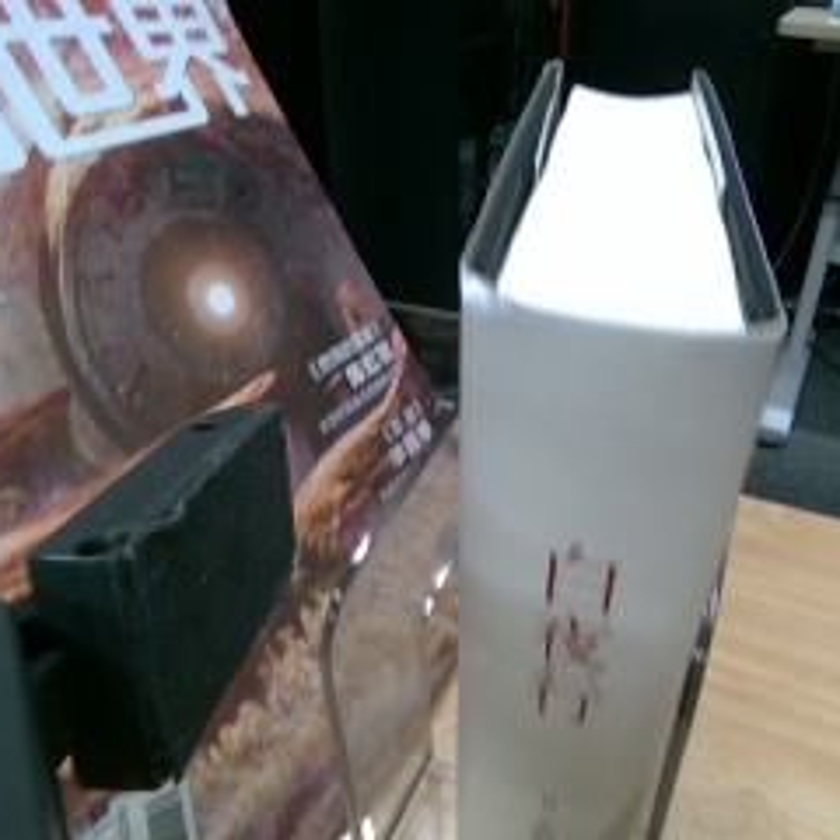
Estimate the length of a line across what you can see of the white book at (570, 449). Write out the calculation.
Physical size ≈ 3.9 cm
Edge pixels: (458, 449), (752, 451)
Size in pixels = √((752 - 458)² + (451 - 449)²) = 294 px
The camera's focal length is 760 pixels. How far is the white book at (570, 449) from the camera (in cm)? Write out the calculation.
Distance = focal length × physical size / size in pixels = 760 × 3.9 / 294 = 10.1 cm
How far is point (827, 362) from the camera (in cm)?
175.7
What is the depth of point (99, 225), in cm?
20.1
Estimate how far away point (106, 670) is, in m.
0.063
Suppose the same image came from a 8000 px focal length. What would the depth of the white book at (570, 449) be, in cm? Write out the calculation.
Distance = focal length × physical size / size in pixels = 8000 × 3.9 / 294 = 106.1 cm
